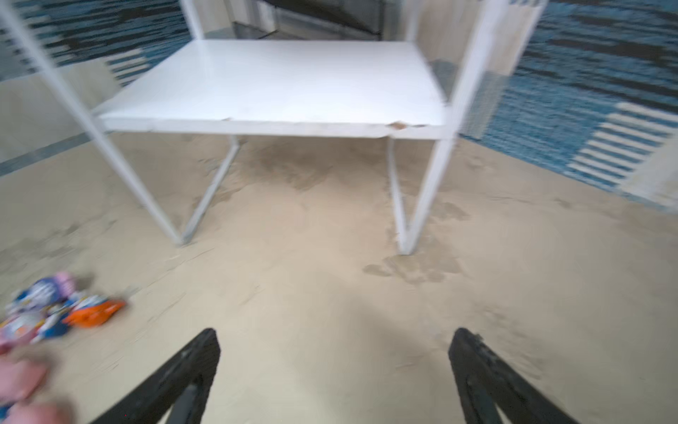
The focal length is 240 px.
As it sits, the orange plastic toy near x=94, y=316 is 2.8 centimeters tall.
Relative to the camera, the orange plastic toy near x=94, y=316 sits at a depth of 22.8 centimeters.
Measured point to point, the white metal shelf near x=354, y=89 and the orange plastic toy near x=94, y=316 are 31.5 centimeters apart.
